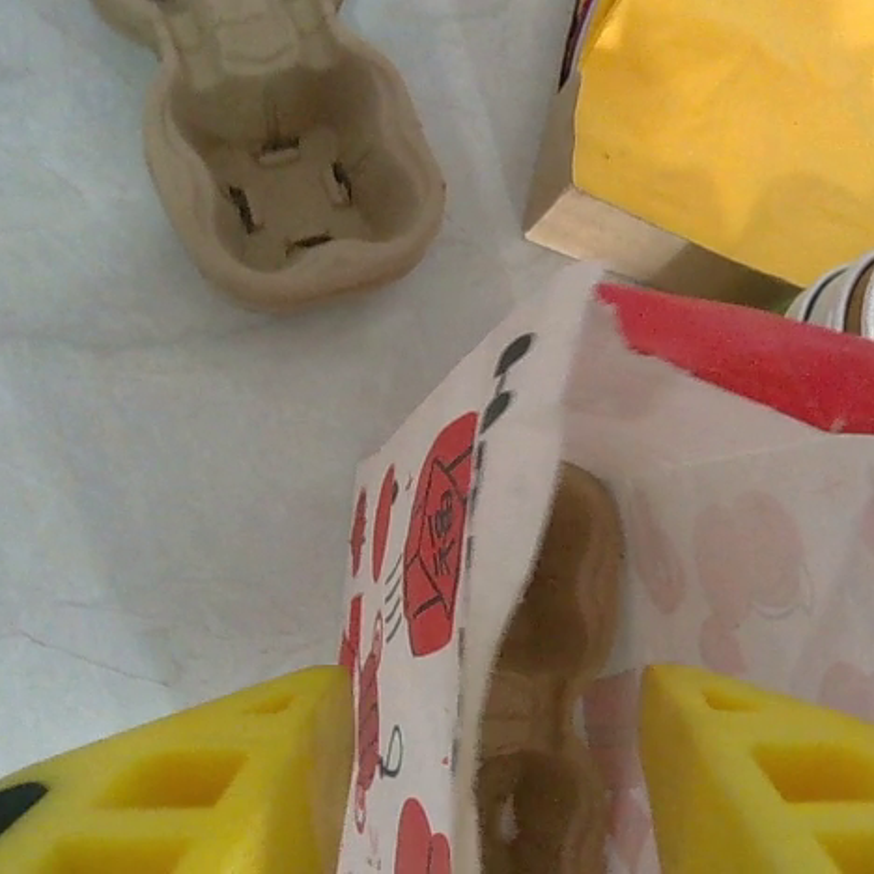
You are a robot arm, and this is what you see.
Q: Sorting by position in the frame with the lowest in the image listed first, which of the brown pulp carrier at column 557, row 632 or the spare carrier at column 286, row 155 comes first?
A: The brown pulp carrier
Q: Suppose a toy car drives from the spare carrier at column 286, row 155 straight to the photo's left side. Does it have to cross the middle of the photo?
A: No
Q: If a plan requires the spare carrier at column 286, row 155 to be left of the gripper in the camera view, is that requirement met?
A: Yes
